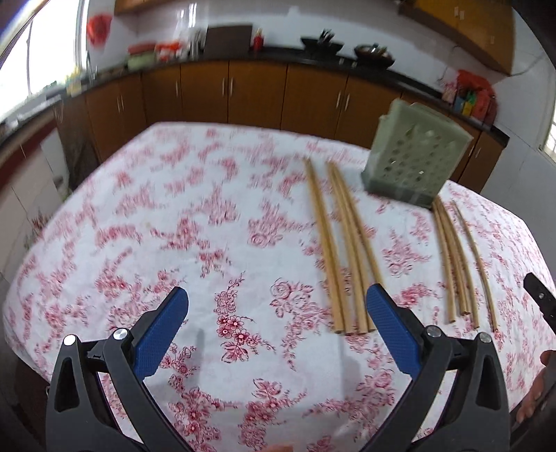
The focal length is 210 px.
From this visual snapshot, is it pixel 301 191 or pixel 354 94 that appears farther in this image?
pixel 354 94

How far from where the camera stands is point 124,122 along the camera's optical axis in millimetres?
1124

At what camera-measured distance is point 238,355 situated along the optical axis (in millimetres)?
133

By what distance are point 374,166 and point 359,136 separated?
1.238 meters

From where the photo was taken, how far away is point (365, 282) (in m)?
0.184

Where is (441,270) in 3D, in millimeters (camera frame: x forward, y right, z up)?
(201, 200, -54)

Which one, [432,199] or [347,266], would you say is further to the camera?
[432,199]

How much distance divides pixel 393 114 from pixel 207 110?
145.0cm

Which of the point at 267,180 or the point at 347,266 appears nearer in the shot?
the point at 347,266

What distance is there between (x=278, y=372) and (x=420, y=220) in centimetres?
27.2

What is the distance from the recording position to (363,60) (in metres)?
1.093

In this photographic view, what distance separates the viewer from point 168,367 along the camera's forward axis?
0.382ft

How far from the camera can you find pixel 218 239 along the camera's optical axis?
0.671 ft

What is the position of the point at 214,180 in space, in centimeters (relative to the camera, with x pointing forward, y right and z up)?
(27.0, -8.3, 5.9)

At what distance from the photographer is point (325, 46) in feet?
3.339

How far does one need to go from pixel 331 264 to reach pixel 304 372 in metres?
0.103

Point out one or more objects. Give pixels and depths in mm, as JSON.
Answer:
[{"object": "pale green perforated utensil holder", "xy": [413, 163], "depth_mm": 240}, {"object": "floral tablecloth", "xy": [215, 243], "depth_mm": 201}]

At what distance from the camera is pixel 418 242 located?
0.756ft
